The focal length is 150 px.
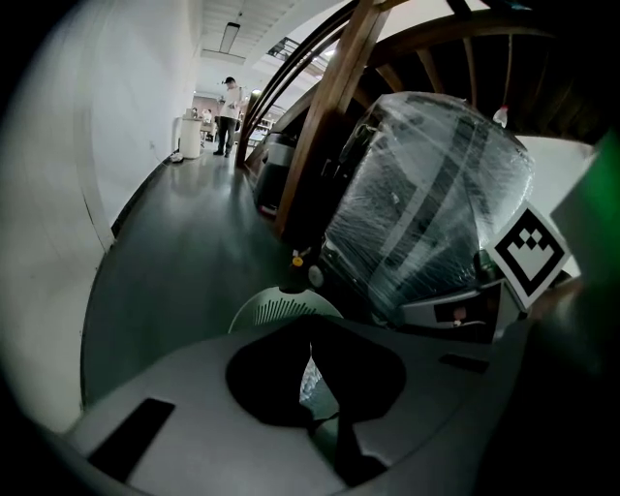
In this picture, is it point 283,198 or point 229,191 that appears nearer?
point 283,198

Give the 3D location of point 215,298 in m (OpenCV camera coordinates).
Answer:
(-0.423, 0.248, 0.590)

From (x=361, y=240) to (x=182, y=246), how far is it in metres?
0.98

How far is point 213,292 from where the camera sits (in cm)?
61.1

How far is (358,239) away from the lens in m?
0.57

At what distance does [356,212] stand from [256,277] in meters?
0.60

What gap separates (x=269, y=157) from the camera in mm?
1049

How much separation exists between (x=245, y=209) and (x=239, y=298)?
89.9 centimetres

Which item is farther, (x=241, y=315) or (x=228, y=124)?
(x=228, y=124)

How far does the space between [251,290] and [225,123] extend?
350.9 cm

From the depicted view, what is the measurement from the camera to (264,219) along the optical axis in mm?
1252

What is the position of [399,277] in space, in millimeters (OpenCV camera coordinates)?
(330, 116, 468)

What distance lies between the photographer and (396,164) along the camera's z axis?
0.42 metres

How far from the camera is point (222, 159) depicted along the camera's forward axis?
247.9 cm

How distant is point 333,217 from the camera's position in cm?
67.2

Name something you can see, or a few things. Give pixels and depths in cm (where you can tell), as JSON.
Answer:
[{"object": "person", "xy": [230, 102]}, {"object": "basket", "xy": [282, 311], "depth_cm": 49.6}]

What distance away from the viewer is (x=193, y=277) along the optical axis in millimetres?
618

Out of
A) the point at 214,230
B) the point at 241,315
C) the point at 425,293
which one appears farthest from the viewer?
the point at 214,230
